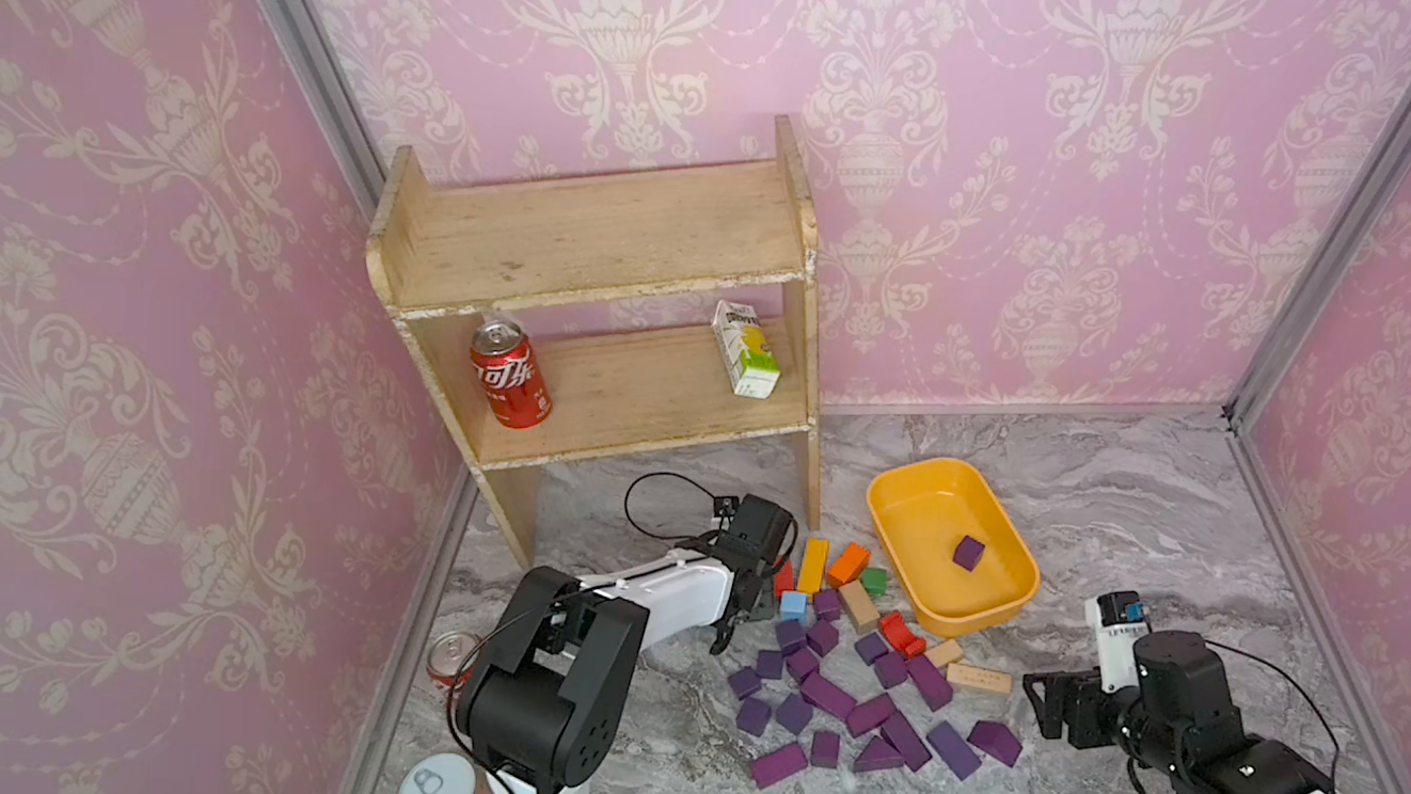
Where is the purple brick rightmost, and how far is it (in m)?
(996, 740), 0.880 m
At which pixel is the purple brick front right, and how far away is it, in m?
(960, 757), 0.887 m
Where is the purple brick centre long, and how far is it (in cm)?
(827, 697), 92.5 cm
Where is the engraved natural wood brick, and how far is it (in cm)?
(957, 676), 94.2 cm
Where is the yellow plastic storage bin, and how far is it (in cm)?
(948, 535), 105.2 cm
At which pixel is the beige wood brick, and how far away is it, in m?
(859, 605), 0.989 m
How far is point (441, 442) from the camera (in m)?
0.850
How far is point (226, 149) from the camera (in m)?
0.740
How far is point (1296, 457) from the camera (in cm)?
114.4
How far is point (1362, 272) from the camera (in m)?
1.017
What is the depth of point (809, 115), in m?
0.909
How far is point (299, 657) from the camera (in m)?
0.852
